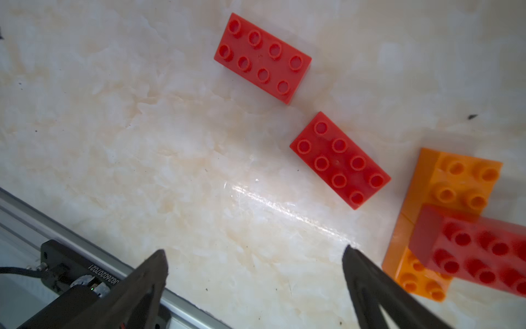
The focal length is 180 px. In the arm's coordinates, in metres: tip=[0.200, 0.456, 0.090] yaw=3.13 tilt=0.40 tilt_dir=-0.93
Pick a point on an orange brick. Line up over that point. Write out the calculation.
Orange brick: at (455, 185)
Going straight down, the gripper lands at: (279, 207)
Gap right in the image ≈ 0.114 m
Gap up in the image ≈ 0.033 m
Image right, in the arm's axes = (cos(yaw), sin(yaw)) = (cos(3.13), sin(3.13)) = (-1.000, 0.012)
Image up, in the arm's axes = (-sin(yaw), cos(yaw)) = (-0.012, -1.000)
Move = gap right × image right + gap up × image up = 0.114 × (-1.000, 0.012) + 0.033 × (-0.012, -1.000) = (-0.114, -0.032) m
Target = tip + move = (0.200, 0.456) + (-0.114, -0.032) = (0.086, 0.424) m
Length of the move = √((-0.114)² + (-0.032)²) = 0.118 m
Lined up to begin with (within 0.02 m)? 0.118 ≥ 0.02, so no
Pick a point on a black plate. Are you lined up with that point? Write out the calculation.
Black plate: at (71, 265)
Going straight down, the gripper lands at: (279, 207)
Gap right in the image ≈ -0.247 m
Gap up in the image ≈ -0.088 m
Image right, in the arm's axes = (cos(yaw), sin(yaw)) = (cos(3.13), sin(3.13)) = (-1.000, 0.012)
Image up, in the arm's axes = (-sin(yaw), cos(yaw)) = (-0.012, -1.000)
Move = gap right × image right + gap up × image up = -0.247 × (-1.000, 0.012) + (-0.088) × (-0.012, -1.000) = (0.248, 0.085) m
Target = tip + move = (0.200, 0.456) + (0.248, 0.085) = (0.448, 0.541) m
Length of the move = √(0.248² + 0.085²) = 0.262 m
Lined up (within 0.02 m)? 0.262 ≥ 0.02, so no
